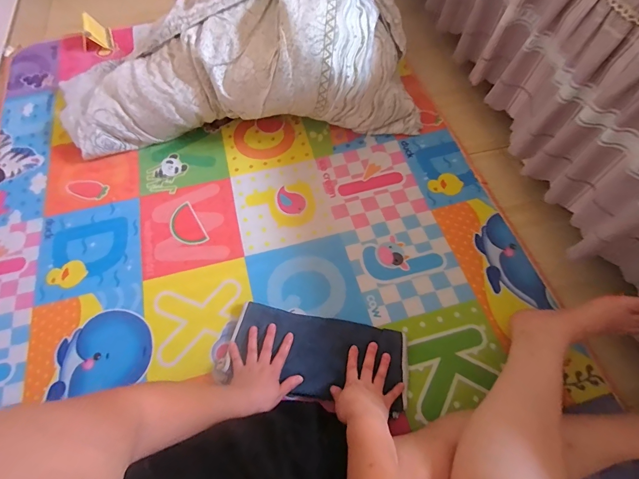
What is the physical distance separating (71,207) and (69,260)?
0.135 metres

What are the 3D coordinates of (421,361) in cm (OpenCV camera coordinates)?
(18.7, 22.4, 64.6)

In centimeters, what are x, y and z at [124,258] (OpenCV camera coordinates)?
(-42.0, 4.2, 76.0)

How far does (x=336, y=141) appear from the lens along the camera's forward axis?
89.4cm

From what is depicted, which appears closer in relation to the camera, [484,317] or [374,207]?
[484,317]

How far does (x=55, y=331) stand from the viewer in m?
0.685

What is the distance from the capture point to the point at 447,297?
705 millimetres

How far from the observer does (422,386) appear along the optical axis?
2.048ft

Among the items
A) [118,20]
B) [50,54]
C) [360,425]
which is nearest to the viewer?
[360,425]

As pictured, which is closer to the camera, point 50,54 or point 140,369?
point 140,369

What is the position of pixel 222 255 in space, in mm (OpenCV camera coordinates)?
(-207, 35, 756)

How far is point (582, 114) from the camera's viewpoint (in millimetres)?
635

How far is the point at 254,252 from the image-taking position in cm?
76.5

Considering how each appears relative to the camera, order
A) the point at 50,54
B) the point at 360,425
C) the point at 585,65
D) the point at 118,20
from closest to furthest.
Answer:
the point at 360,425 < the point at 585,65 < the point at 50,54 < the point at 118,20

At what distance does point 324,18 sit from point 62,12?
1.105 metres

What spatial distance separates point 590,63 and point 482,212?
1.041ft

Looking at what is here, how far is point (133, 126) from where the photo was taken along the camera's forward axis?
0.845 m

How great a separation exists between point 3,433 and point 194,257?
22.21 inches

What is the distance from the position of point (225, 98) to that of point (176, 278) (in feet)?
1.347

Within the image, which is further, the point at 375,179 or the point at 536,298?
the point at 375,179

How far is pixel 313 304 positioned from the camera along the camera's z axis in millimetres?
700

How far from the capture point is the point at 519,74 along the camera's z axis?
77.2cm

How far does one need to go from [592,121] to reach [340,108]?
0.466 metres
